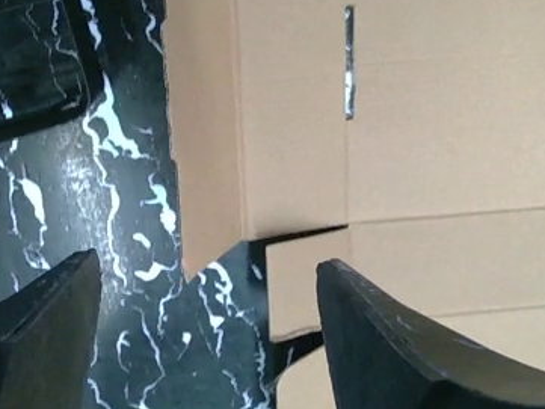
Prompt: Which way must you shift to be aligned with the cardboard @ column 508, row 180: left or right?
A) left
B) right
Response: B)

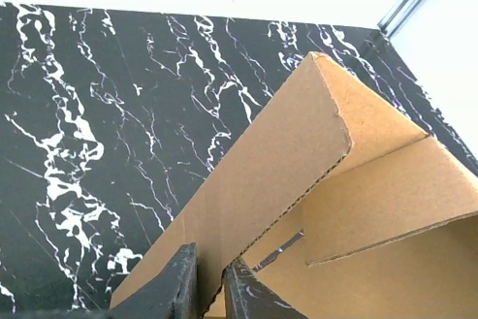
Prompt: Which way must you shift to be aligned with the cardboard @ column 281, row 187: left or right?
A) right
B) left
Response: A)

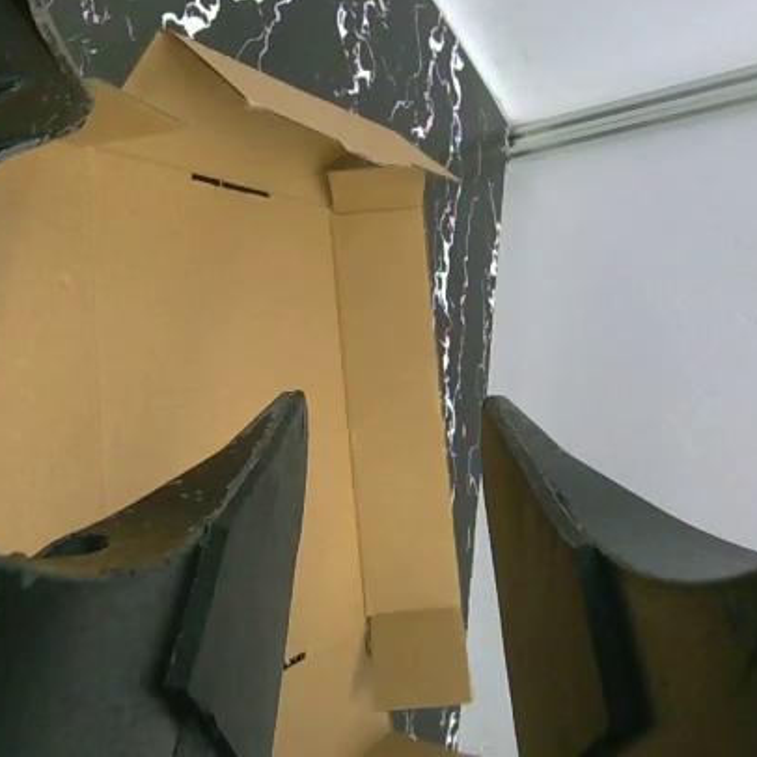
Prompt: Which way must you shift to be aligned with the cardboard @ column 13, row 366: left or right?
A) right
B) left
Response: B)

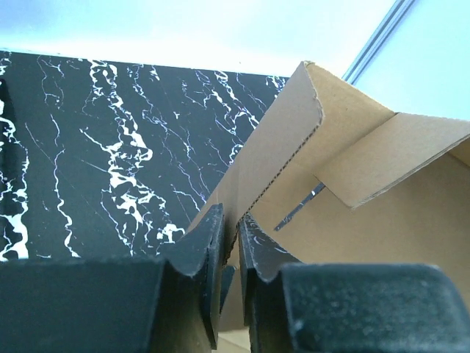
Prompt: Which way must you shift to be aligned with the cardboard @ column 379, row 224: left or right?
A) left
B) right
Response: B)

